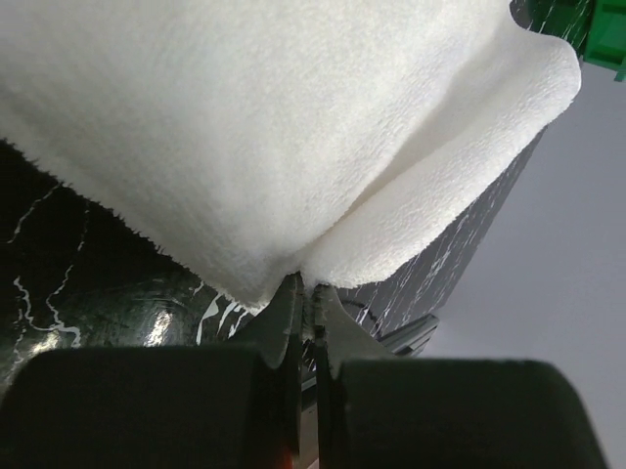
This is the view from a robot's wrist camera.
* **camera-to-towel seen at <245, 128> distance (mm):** 102
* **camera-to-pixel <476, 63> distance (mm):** 166
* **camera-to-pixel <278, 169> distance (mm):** 116
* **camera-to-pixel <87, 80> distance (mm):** 68
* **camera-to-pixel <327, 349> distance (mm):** 77
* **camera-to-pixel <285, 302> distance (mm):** 111
